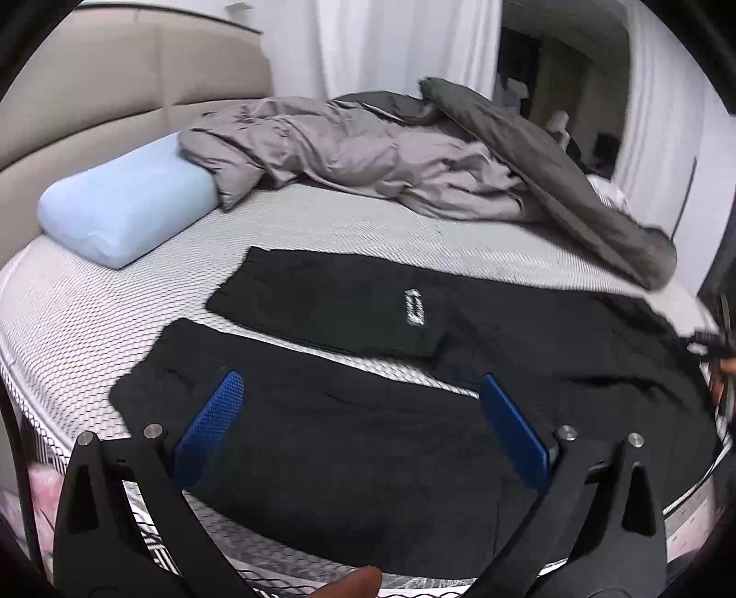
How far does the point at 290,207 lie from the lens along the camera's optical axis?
28.61 inches

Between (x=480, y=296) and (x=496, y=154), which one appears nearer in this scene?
(x=480, y=296)

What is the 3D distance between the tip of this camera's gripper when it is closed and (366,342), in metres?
0.22

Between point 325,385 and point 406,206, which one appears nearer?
point 325,385

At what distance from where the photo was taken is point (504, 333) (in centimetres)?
37.0

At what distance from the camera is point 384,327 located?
37.0cm

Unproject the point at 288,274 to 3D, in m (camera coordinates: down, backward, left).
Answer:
(-0.031, -0.451, 0.119)

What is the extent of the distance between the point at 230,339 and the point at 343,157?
656 millimetres

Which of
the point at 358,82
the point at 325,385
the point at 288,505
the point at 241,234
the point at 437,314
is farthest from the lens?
the point at 358,82

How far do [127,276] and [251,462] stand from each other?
436 millimetres

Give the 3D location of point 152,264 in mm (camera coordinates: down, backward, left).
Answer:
(-56, -443, 409)

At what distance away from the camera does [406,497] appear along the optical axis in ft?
0.64

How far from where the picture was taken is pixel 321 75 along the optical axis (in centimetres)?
166.0

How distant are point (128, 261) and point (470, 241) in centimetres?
76.7

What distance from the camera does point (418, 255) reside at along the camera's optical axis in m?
0.57

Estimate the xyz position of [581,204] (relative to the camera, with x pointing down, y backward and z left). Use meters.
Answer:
(-0.235, -0.559, -0.586)

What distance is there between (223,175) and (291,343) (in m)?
0.56

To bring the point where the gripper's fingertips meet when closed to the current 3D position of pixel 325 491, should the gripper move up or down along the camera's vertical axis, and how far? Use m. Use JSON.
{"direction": "down", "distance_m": 0.133}

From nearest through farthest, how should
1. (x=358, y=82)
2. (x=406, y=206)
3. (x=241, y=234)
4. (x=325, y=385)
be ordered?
1. (x=325, y=385)
2. (x=241, y=234)
3. (x=406, y=206)
4. (x=358, y=82)

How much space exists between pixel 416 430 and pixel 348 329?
0.525 ft

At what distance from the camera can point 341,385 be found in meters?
0.29

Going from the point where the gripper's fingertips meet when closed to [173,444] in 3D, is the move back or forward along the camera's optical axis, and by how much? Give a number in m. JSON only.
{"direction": "back", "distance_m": 0.072}

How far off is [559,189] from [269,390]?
808 millimetres

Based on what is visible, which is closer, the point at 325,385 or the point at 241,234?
the point at 325,385

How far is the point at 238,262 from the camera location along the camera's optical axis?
48.6 centimetres

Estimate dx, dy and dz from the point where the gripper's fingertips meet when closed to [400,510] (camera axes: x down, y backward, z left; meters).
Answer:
(0.146, -0.053, -0.033)

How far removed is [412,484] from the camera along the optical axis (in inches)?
8.06
